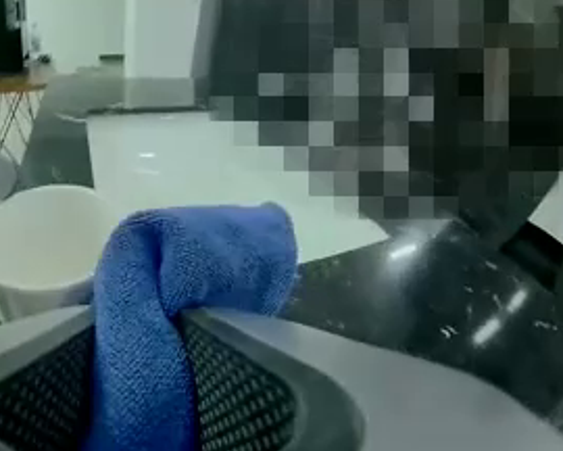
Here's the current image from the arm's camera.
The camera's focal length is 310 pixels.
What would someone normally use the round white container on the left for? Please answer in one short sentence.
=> It is normally used for holding things such as drinks or food.
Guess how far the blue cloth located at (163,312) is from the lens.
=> Roughly 10.0cm.
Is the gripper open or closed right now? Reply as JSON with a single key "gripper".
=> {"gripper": "closed"}
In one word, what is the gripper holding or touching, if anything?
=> Cloth
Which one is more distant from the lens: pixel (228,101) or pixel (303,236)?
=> My answer is pixel (228,101).
